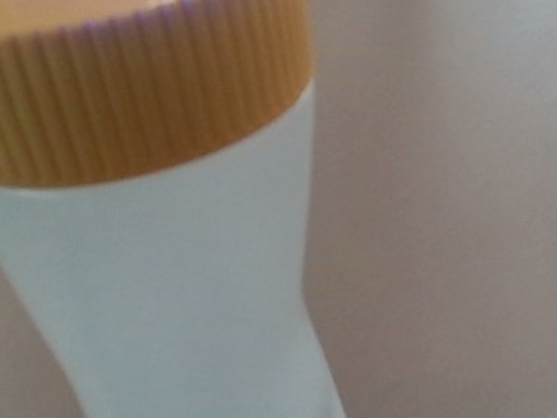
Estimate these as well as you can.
Q: Work out how far the squeeze bottle located at <186, 385> is from the camera's viewpoint. Answer in metres. Digits only.
A: 0.096
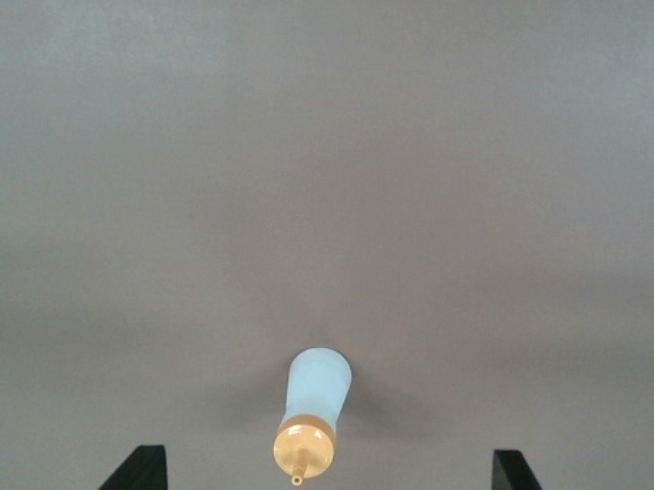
Q: Work out how far the sauce bottle located at <310, 407> is from the camera's viewpoint. Answer in metres. Digits only.
A: 0.514
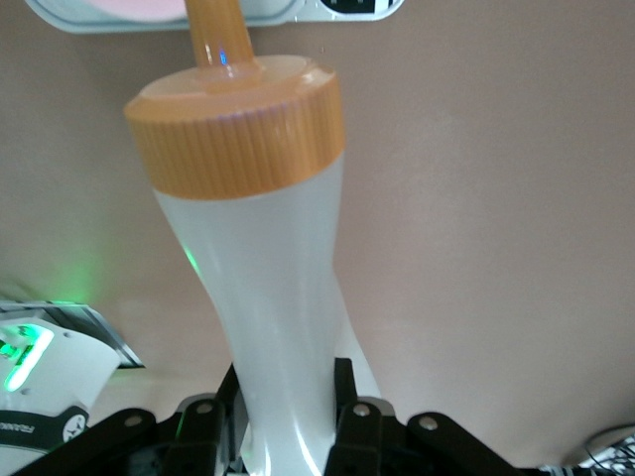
Q: Work out how far the surface at <412, 299> is from the camera's viewpoint. Answer in metres. Digits only.
A: 0.454
